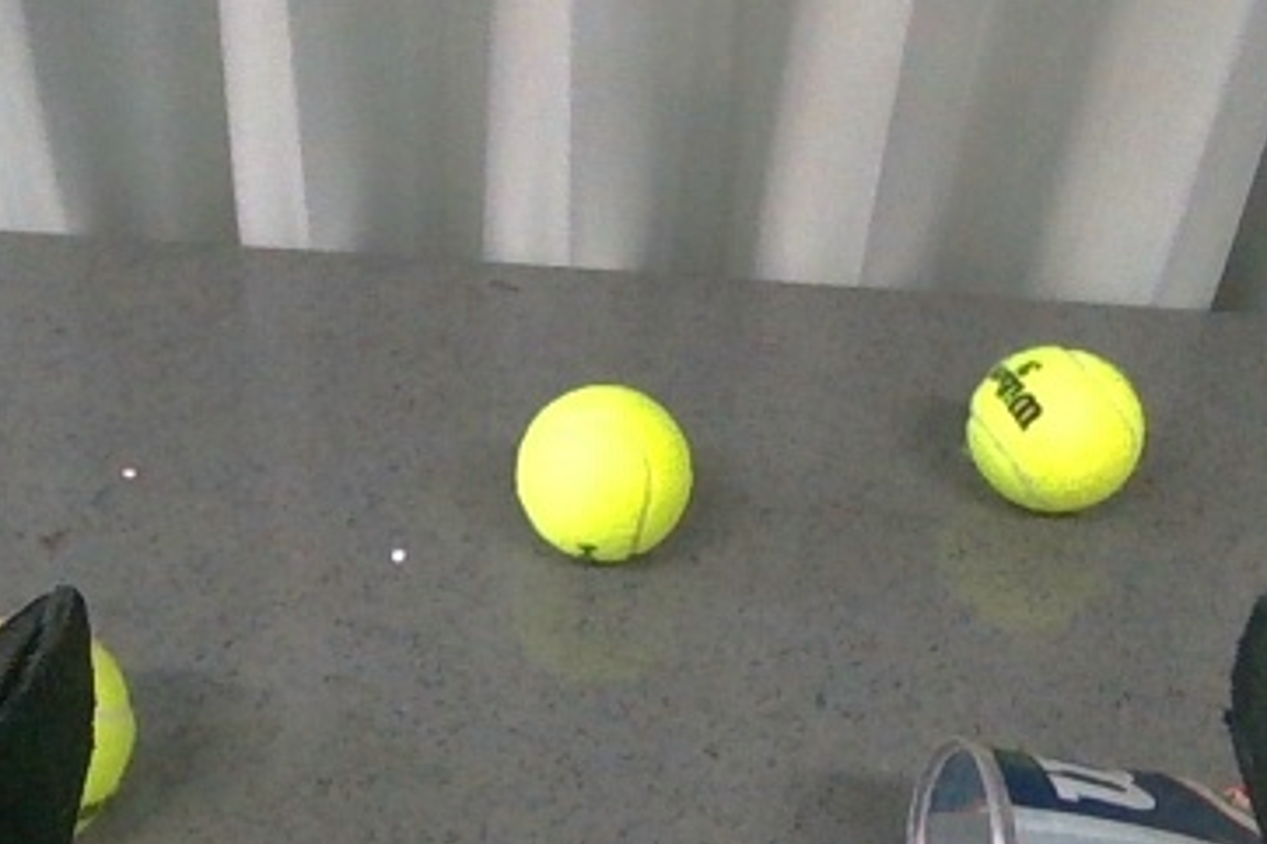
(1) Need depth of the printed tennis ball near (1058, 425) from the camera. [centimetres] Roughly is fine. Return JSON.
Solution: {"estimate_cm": 56}
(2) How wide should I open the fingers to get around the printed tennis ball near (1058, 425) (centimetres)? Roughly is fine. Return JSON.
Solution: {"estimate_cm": 7}
